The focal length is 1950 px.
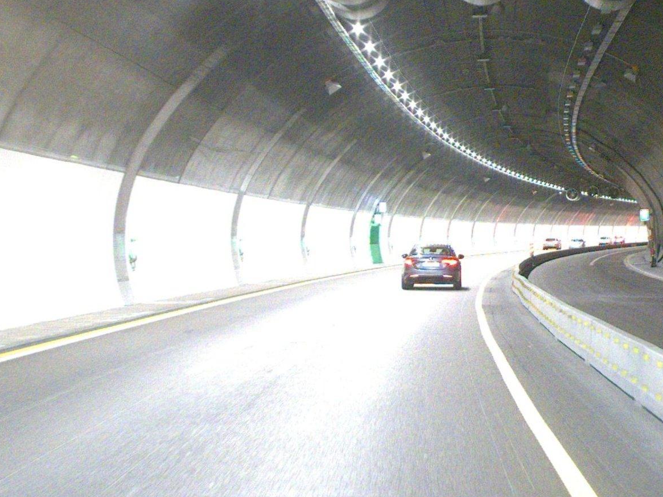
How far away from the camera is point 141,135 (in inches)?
1661

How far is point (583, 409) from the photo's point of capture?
17466mm

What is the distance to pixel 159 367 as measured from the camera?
22799 mm

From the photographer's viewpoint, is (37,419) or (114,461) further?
(37,419)

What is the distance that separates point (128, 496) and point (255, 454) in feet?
7.45

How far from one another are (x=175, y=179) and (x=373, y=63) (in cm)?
1582

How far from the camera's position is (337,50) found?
2179 inches

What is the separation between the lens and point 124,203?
142 ft

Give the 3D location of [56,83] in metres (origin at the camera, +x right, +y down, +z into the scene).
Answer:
(-4.56, -2.71, 32.63)

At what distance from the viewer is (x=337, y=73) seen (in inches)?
2369

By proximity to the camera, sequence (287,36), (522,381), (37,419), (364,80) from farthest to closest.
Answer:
(364,80) > (287,36) > (522,381) > (37,419)

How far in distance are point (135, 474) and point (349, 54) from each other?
149 feet

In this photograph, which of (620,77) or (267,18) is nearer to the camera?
(267,18)

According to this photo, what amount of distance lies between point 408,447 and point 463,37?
51391mm

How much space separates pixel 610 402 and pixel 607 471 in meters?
5.43

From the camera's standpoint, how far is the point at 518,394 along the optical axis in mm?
18966

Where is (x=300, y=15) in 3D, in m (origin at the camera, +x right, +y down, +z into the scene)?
(-0.73, -5.48, 46.32)

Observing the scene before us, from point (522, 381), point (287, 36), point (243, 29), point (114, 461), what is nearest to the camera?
point (114, 461)

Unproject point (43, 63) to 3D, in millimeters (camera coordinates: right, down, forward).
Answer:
(-4545, -2901, 31082)

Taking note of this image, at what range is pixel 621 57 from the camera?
6373cm

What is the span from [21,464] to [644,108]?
6536 centimetres

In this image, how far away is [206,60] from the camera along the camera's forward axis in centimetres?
4295

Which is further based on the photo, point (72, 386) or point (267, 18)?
point (267, 18)
